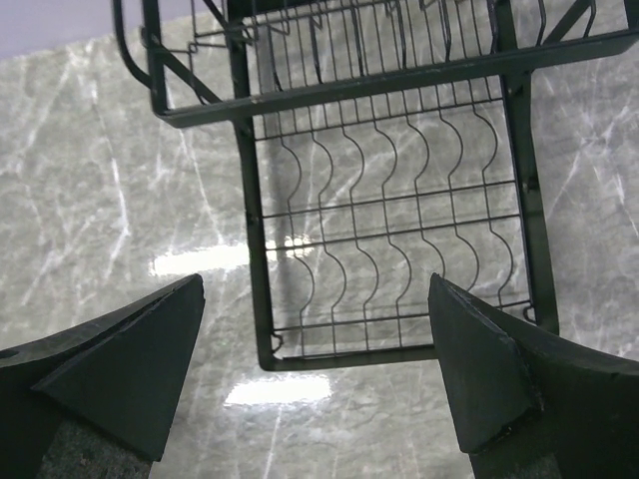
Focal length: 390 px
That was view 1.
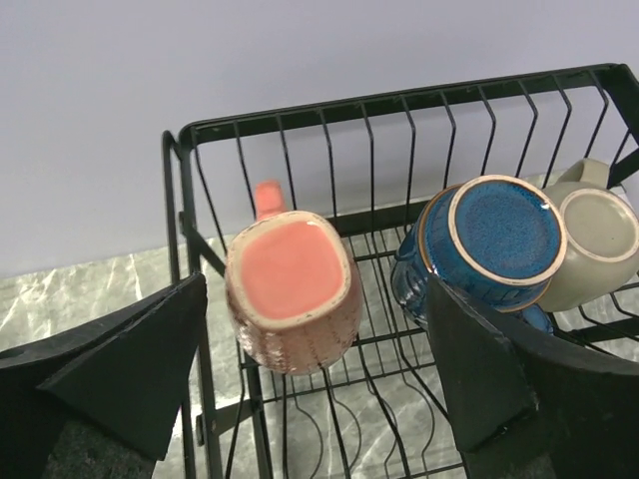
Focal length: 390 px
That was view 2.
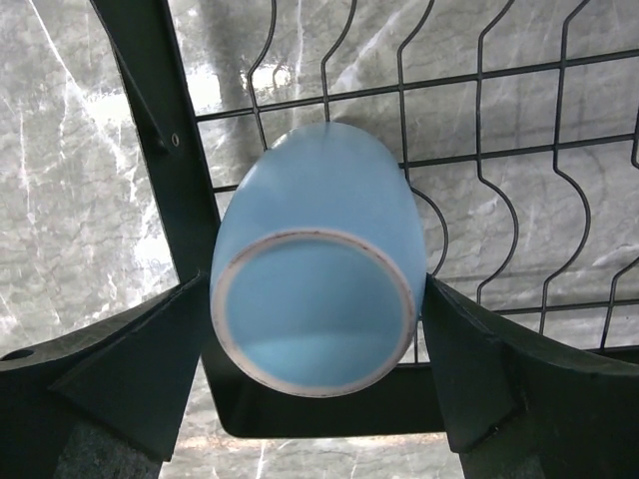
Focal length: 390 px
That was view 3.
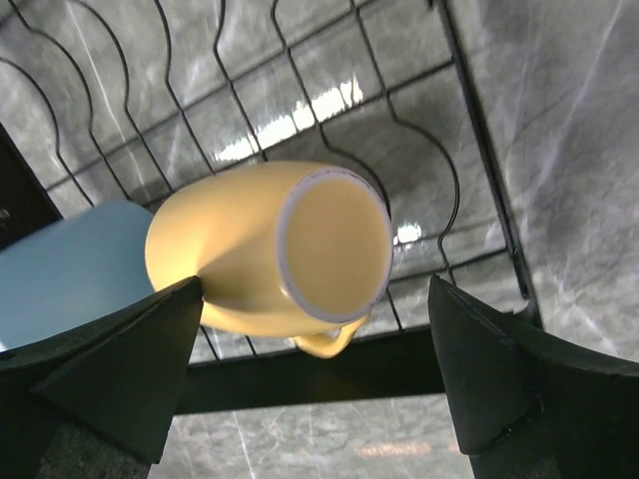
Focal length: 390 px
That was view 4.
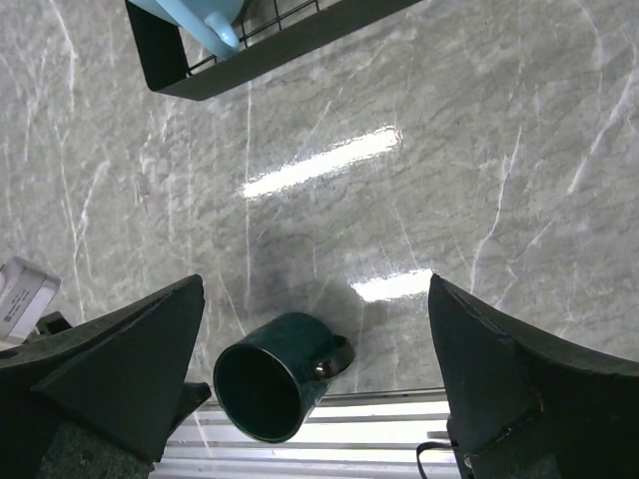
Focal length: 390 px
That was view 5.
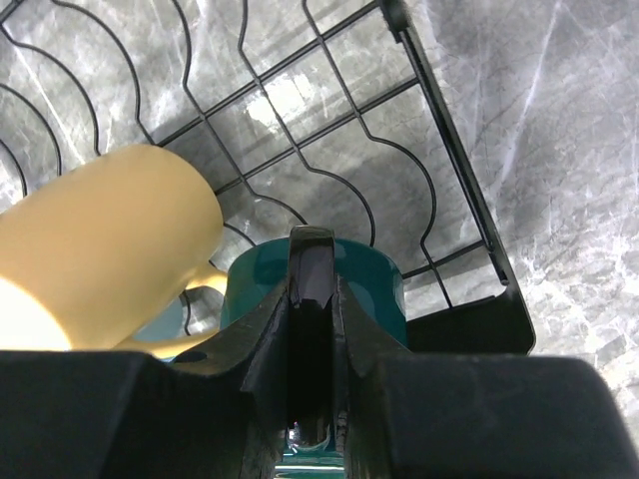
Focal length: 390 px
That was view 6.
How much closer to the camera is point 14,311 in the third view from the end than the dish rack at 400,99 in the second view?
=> 3.9 cm.
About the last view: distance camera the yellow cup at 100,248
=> Around 15.0 cm.
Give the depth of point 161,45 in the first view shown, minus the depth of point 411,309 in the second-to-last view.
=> -10.1 cm.
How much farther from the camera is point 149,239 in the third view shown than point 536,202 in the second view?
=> 8.3 cm.
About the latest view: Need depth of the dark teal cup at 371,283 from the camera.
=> Around 16.5 cm.
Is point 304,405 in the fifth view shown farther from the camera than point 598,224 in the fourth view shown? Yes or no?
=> Yes.
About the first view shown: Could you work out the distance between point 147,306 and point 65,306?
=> Around 49.2 cm.
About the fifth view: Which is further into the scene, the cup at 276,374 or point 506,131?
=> The cup at 276,374.
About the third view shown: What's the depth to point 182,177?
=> Around 17.6 cm.
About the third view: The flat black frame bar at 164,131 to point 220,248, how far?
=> Around 6.9 cm.
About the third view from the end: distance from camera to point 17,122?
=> Around 28.7 cm.
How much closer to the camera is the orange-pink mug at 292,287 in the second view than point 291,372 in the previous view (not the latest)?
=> 16.4 cm.
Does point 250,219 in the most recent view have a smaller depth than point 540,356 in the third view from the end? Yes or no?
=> No.
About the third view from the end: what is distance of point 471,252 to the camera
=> Around 21.6 cm.
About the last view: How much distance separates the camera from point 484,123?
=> Around 19.8 cm.
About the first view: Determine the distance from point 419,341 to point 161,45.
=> Around 36.8 cm.
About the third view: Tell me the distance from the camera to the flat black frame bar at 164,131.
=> Around 16.0 cm.
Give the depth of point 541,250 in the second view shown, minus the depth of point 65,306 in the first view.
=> -34.2 cm.
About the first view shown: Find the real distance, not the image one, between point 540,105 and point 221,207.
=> Around 38.4 cm.
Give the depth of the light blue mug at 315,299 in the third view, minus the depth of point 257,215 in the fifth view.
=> -27.3 cm.
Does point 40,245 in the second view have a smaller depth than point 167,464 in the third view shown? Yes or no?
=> No.
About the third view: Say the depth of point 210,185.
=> Around 20.4 cm.
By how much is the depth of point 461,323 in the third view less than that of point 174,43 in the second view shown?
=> 11.4 cm.
